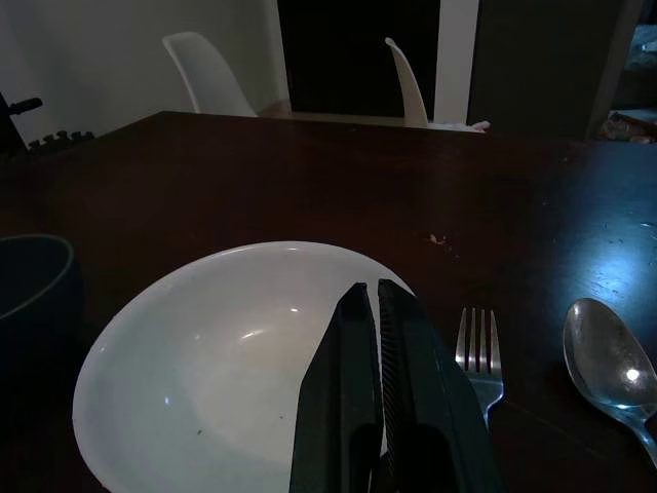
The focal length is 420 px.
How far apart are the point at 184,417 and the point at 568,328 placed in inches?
8.50

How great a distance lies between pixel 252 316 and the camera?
0.268 meters

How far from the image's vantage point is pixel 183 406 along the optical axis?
22.2 cm

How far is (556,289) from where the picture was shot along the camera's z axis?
293 mm

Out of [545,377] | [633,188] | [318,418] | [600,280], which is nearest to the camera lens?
[318,418]

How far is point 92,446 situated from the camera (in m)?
0.169

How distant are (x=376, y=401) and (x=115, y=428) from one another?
0.552 ft

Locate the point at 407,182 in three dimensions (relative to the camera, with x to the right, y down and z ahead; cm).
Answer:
(8.9, -6.6, 46.9)

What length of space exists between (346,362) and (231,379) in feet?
0.607

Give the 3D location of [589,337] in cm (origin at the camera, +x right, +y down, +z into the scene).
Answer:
(14.3, 5.3, 22.7)

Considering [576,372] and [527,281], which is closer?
[576,372]

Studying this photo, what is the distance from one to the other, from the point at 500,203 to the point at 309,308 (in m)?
0.244

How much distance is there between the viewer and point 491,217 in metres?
0.389

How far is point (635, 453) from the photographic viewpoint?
0.631 feet

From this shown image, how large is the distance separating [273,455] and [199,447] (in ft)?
0.121

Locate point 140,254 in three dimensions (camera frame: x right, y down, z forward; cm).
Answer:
(-17.1, 1.2, 37.8)

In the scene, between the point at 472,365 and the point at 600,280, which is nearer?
the point at 472,365

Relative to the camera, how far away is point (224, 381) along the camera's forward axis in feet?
0.784

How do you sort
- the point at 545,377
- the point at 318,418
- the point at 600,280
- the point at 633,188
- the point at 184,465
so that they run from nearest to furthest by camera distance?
the point at 318,418 → the point at 184,465 → the point at 545,377 → the point at 600,280 → the point at 633,188

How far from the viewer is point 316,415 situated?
0.068 meters

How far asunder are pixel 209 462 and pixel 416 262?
20.7cm

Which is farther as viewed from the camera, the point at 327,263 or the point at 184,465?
the point at 327,263

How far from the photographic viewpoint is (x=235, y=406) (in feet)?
0.743
